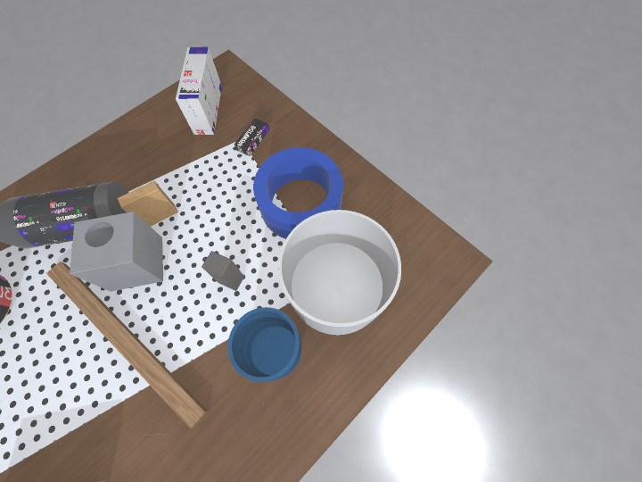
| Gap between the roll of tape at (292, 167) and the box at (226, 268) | 6.5 centimetres |
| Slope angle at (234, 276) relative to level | 90 degrees |
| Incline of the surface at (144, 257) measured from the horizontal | 90 degrees |
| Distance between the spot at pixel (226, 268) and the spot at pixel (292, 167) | 15.9 centimetres |
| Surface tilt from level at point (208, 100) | 90 degrees |
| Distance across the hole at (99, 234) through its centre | 2.9 centimetres |
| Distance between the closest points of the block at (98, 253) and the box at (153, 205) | 1.6 centimetres |
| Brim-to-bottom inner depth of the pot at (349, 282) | 7.3 centimetres |
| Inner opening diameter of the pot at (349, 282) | 11.1 centimetres |
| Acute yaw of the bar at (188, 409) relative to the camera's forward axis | 49 degrees |
